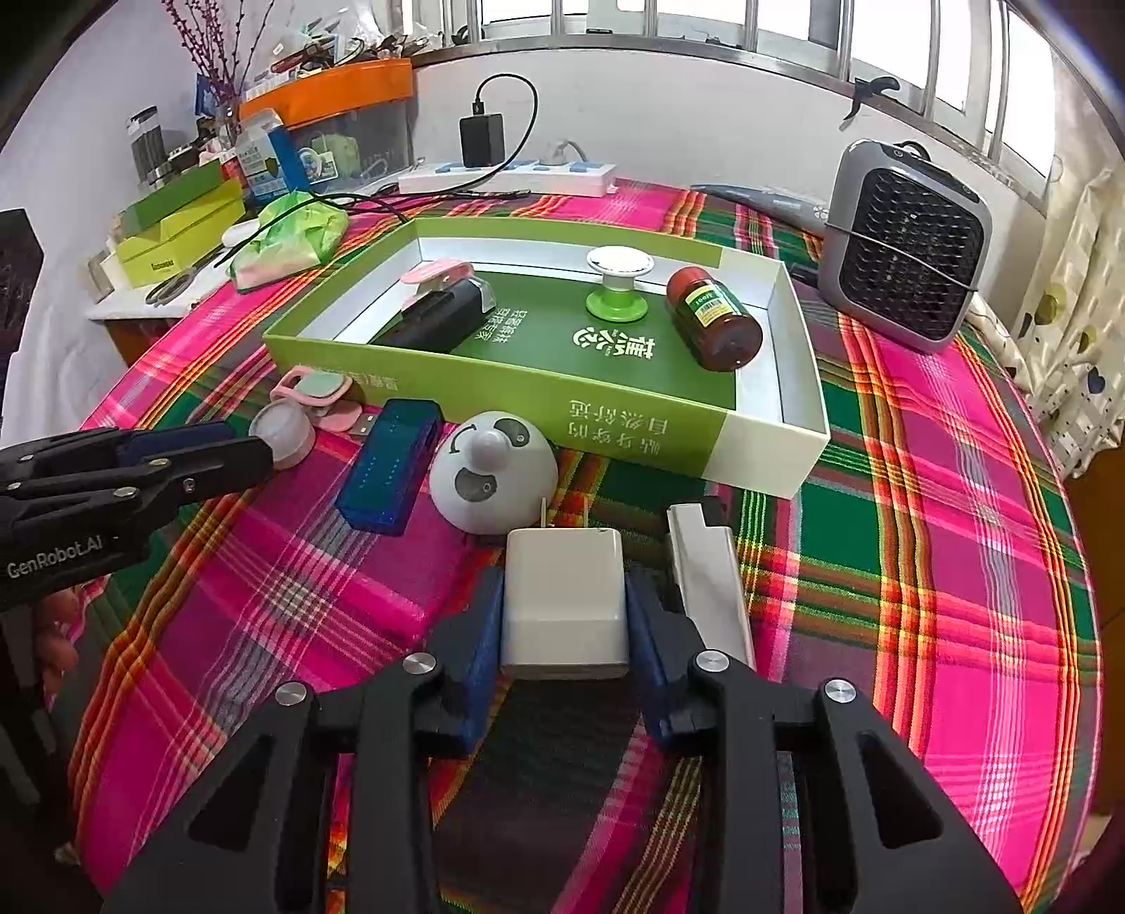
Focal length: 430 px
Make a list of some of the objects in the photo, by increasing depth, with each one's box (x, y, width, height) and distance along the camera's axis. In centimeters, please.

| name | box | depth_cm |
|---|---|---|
| green and white box | [264, 217, 566, 281] | 13.2 |
| white panda ball | [429, 411, 129, 124] | 13.4 |
| blue translucent case | [335, 399, 109, 137] | 13.6 |
| brown glass bottle | [667, 266, 96, 105] | 17.3 |
| green plastic bag | [231, 191, 118, 101] | 27.5 |
| white power strip | [398, 160, 219, 37] | 37.0 |
| black power adapter | [459, 98, 46, 69] | 37.2 |

